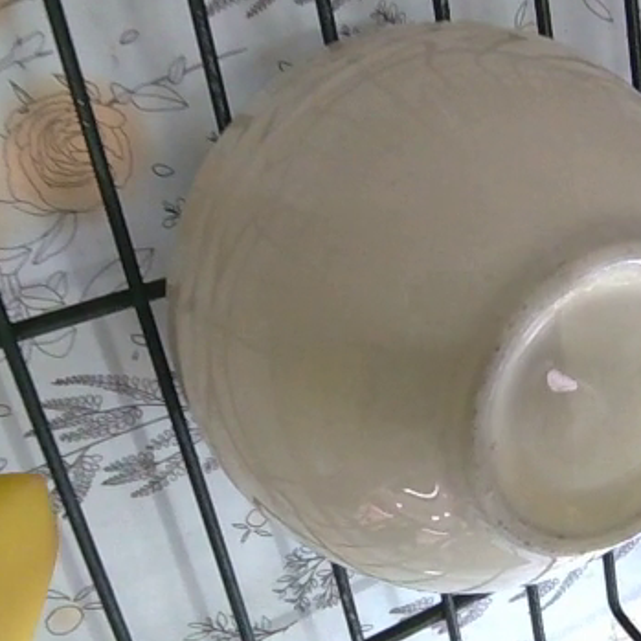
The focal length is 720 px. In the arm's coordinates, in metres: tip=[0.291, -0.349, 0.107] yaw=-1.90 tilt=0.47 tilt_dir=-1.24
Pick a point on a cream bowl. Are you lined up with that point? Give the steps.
Cream bowl: pixel (452, 302)
Where the gripper would land: (322, 452)
Offset right in the picture ≈ 0.016 m
Offset up in the picture ≈ 0.024 m
Picture right, in the arm's axes = (cos(yaw), sin(yaw)) = (cos(-1.90), sin(-1.90)) = (-0.323, -0.946)
Picture up, in the arm's axes = (-sin(yaw), cos(yaw)) = (0.946, -0.323)
Move = offset right × picture right + offset up × picture up = 0.016 × (-0.323, -0.946) + 0.024 × (0.946, -0.323) = (0.018, -0.023) m
Goal = tip + move = (0.291, -0.349) + (0.018, -0.023) = (0.309, -0.372) m
Distance to move = √(0.018² + (-0.023)²) = 0.029 m
Lined up (within 0.02 m)? 0.029 ≥ 0.02, so no
